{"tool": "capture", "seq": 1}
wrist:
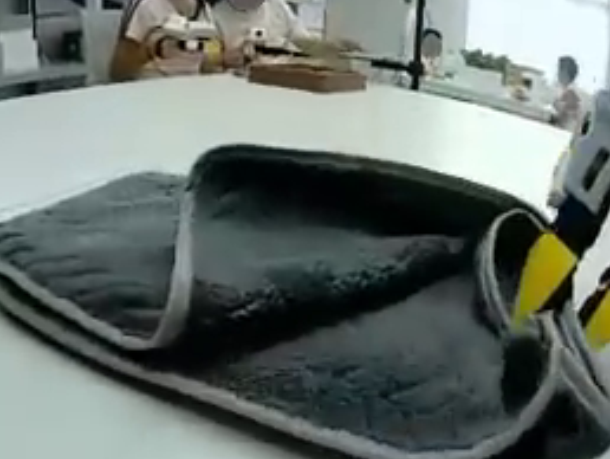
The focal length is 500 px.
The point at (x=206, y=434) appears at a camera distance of 177 millimeters.
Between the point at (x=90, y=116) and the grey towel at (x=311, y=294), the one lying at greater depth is the point at (x=90, y=116).
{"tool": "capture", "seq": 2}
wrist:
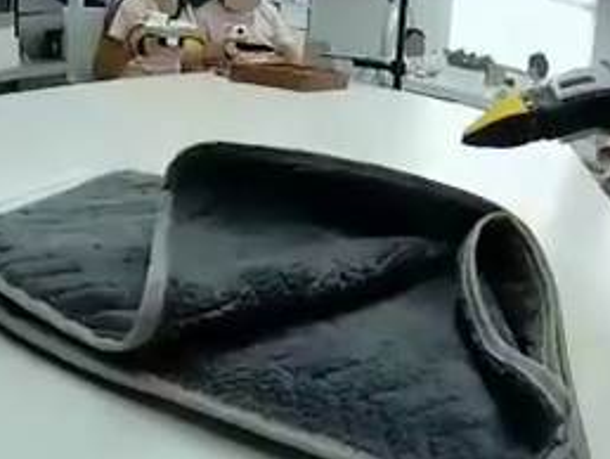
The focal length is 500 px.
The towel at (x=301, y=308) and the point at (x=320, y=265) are 27 millimeters apart.
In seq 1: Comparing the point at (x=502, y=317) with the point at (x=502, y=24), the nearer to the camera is the point at (x=502, y=317).
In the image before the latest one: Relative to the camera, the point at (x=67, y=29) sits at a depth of 2683 millimeters.
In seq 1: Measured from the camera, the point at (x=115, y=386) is 192 millimeters away.
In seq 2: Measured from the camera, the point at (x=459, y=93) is 2855 millimeters away.
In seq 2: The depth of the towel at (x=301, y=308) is 214 millimeters.
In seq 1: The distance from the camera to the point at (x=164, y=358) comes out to 194 millimeters.
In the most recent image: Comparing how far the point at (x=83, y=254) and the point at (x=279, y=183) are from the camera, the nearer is the point at (x=83, y=254).
